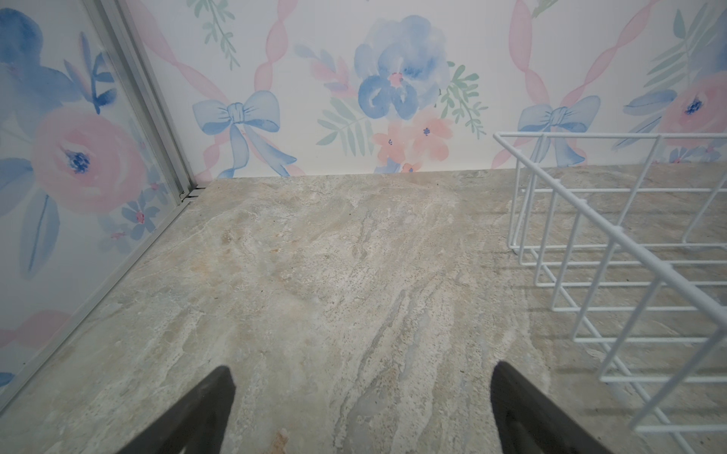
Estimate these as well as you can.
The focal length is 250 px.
**Question:** What is the distance between pixel [539, 51] and pixel [493, 431], measured point to point? In centimeters, please.
**Answer:** 50.5 centimeters

**Question:** At what distance from the camera does pixel [539, 51] appear? In centimeters, please.
**Answer:** 40.8 centimeters

**Question:** Work out which of pixel [633, 439] and pixel [105, 254] is closer to the camera.
**Answer:** pixel [633, 439]

**Question:** Quick one: depth of pixel [403, 254]? In centimeters, please.
**Answer:** 29.3 centimeters

**Question:** Camera distance of pixel [125, 72]? In centimeters, please.
**Answer:** 36.5 centimeters

**Question:** How far back from the lens is pixel [609, 174]? In centimeters, please.
**Answer:** 44.3 centimeters

**Question:** How far away from the viewer does pixel [493, 431] sit? In centimeters, please.
**Answer:** 16.1 centimeters

**Question:** What's the length of the vector from pixel [125, 72] to pixel [609, 174]? In centimeters, please.
**Answer:** 78.4 centimeters

